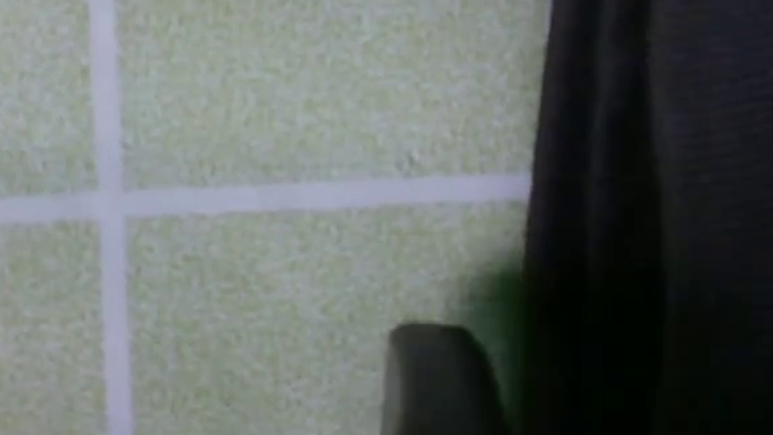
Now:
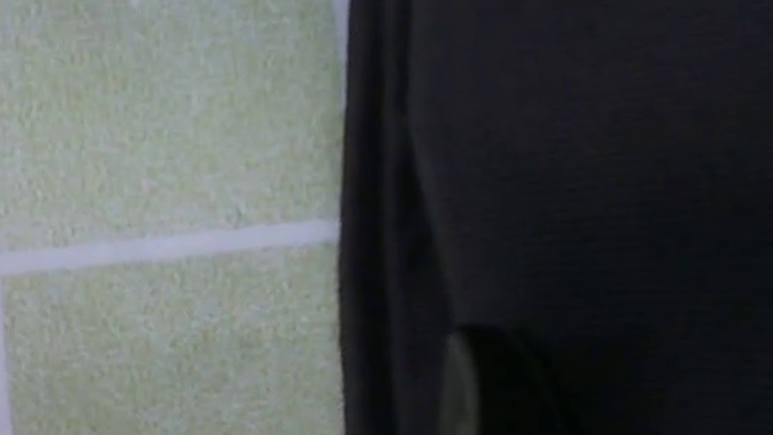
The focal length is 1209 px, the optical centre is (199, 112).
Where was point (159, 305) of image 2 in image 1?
[310, 263]
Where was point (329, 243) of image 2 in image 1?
[517, 203]
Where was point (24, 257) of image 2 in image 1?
[155, 196]
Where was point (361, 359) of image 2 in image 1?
[552, 342]
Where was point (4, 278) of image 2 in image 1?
[130, 220]
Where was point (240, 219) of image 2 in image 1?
[413, 167]
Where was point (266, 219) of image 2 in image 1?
[444, 169]
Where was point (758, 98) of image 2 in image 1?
out of view
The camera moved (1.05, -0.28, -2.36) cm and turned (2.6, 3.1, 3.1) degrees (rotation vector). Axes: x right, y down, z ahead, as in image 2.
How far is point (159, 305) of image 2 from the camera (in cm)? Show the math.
Same point in image 1: (310, 263)
Lens distortion: small
With the camera's turn undone = (310, 263) rotated by (-2.6, -3.1, -3.1) degrees = (254, 314)
Shift in x = 254 - 159 = 95 px
Pixels from centre = 254 - 199 = 55 px
Depth = (focal length * move right - pixels from centre * move ahead) / shift = (1209 * 1.05 - 55 * (-2.36)) / 95 = (1269.45 - (-129.8)) / 95 = 1399.25 / 95 = 14.7 cm
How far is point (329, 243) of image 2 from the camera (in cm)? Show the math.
Same point in image 1: (517, 203)
Lens distortion: small
With the camera's turn undone = (517, 203) rotated by (-2.6, -3.1, -3.1) degrees = (455, 241)
Shift in x = 455 - 329 = 126 px
Pixels from centre = 455 - 199 = 256 px
Depth = (focal length * move right - pixels from centre * move ahead) / shift = (1209 * 1.05 - 256 * (-2.36)) / 126 = (1269.45 - (-604.16)) / 126 = 1873.61 / 126 = 14.9 cm
